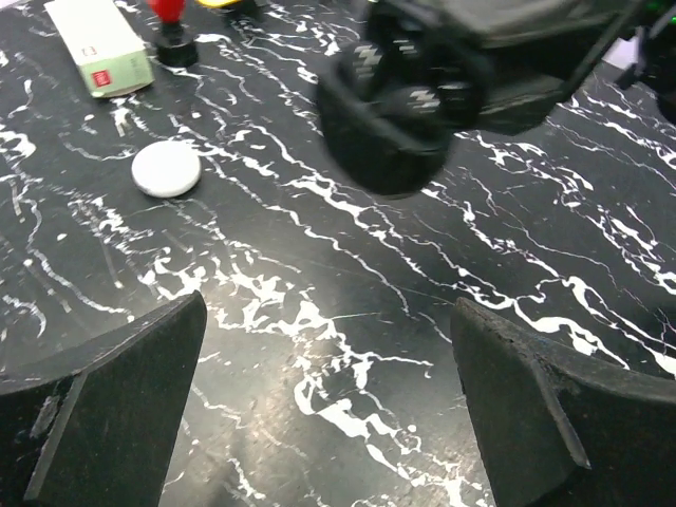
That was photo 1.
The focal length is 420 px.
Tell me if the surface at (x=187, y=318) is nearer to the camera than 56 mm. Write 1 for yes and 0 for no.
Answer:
0
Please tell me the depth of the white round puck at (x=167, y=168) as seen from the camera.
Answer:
315 mm.
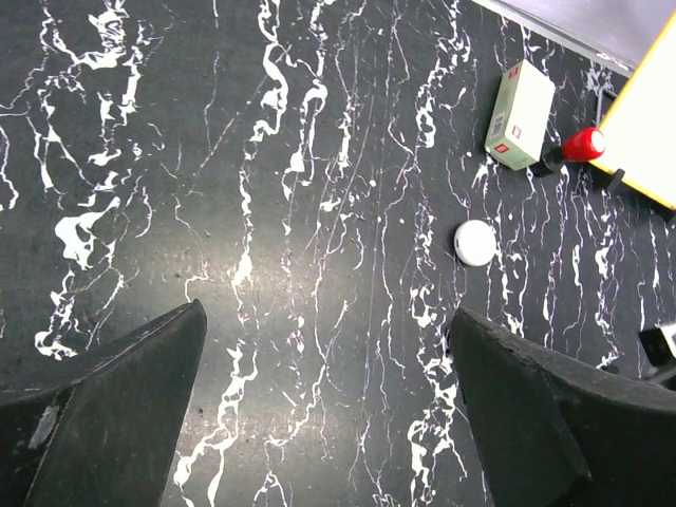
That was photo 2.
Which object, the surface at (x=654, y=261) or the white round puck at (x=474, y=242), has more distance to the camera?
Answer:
The surface at (x=654, y=261).
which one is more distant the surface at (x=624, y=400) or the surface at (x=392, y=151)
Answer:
The surface at (x=392, y=151).
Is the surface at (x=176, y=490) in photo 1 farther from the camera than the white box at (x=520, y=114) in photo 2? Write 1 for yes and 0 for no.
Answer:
0
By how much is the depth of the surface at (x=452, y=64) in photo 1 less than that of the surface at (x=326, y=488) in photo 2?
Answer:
254 mm.
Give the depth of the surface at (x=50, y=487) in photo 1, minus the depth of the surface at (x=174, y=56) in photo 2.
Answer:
-270 mm.
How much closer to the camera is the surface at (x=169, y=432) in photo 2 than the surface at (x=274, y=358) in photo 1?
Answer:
146 mm.
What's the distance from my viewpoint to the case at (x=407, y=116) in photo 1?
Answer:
108 mm.
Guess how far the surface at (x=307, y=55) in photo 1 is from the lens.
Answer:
436 mm.
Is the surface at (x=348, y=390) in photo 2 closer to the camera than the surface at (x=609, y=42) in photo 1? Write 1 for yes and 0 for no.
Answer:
0
